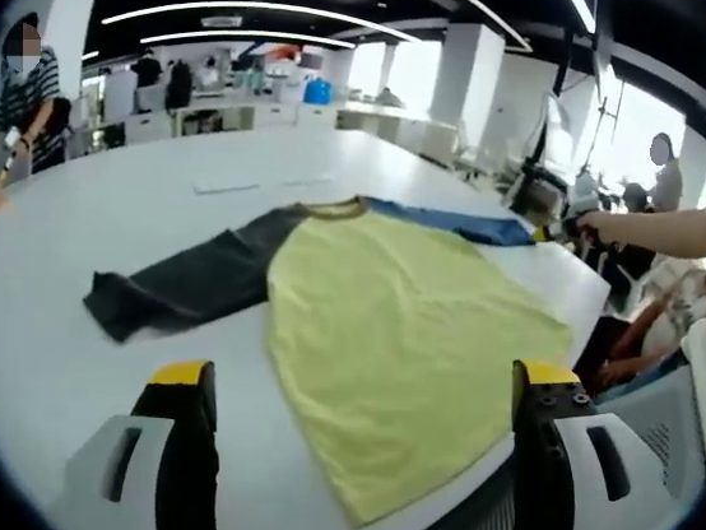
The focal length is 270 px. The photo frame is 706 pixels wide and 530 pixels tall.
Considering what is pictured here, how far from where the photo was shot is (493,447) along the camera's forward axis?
0.566ft

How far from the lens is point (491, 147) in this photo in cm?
407.4

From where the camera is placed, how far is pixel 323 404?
198mm

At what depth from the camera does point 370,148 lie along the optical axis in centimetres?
90.4

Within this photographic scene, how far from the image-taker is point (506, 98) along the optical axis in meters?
3.523

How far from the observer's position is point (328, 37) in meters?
4.915

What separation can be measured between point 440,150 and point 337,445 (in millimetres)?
3932

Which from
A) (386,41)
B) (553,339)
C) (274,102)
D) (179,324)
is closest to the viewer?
(179,324)

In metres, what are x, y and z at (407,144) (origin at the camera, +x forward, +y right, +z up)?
(2.943, 0.637, 1.422)

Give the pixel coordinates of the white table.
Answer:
(94,218)

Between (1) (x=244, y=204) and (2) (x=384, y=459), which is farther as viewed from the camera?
(1) (x=244, y=204)

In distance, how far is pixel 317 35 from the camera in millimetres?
4753

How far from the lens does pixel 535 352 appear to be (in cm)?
26.2

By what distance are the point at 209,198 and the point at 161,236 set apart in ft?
0.459

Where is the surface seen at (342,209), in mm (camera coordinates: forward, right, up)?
(467, -19, 97)

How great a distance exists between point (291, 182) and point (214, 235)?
23.7cm

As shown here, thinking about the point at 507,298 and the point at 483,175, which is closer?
the point at 507,298

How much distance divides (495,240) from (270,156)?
0.595 m
